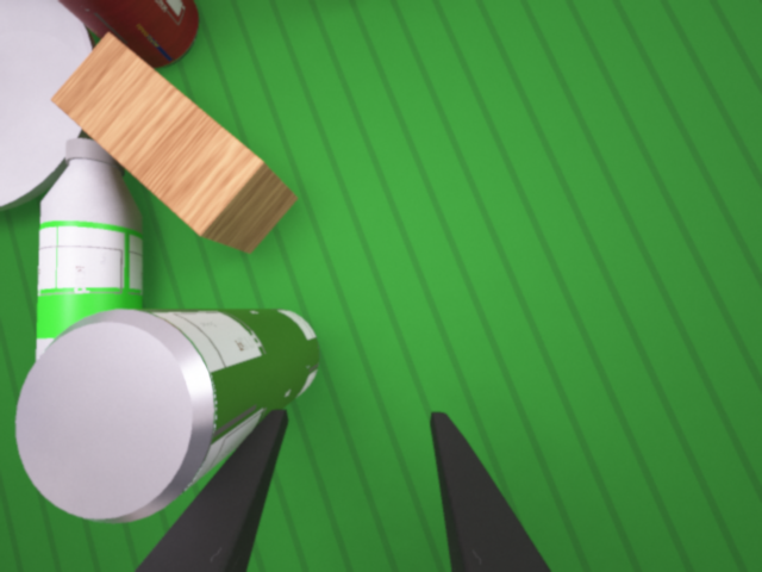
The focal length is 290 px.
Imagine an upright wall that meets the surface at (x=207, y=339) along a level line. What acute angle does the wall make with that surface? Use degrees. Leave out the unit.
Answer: 0
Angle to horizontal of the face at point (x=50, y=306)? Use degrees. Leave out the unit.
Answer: 0
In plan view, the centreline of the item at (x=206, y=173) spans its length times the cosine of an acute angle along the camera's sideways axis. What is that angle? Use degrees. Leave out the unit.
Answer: 41
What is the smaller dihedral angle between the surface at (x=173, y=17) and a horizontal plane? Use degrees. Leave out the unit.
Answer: 90
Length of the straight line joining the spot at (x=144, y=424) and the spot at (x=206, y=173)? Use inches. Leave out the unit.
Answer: 5.3
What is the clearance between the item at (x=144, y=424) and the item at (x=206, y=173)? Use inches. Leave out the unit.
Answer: 1.7
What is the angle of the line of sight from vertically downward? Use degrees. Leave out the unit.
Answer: 6
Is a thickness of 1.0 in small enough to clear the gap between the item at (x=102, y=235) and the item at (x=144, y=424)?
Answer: Yes.
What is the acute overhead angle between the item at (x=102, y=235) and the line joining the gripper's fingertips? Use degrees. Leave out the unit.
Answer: 85
